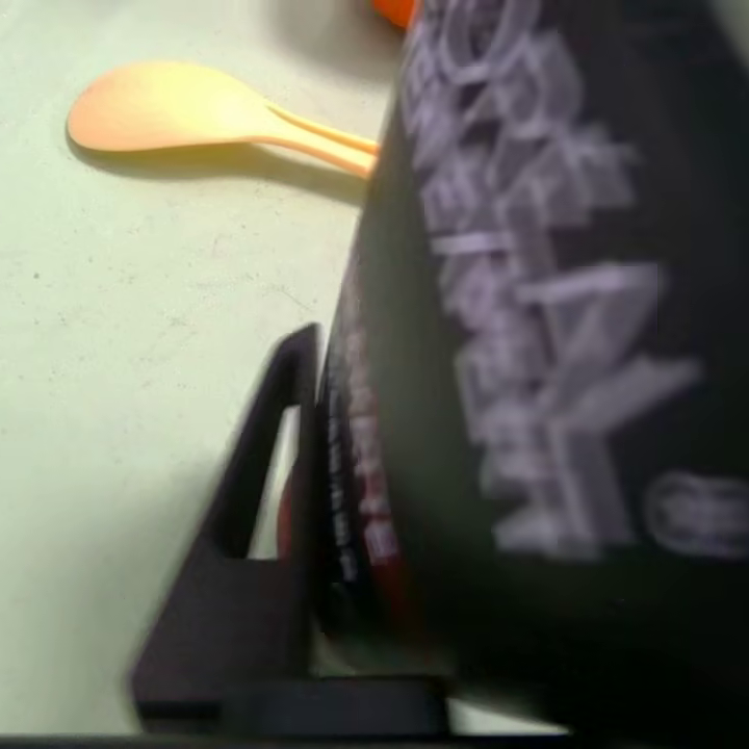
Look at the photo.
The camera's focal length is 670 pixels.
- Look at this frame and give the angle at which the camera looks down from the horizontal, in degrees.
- ~59°
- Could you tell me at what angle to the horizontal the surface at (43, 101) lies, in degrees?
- ~0°
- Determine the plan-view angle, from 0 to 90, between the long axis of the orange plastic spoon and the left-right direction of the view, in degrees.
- ~2°
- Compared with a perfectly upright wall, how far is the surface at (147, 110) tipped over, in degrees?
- ~78°
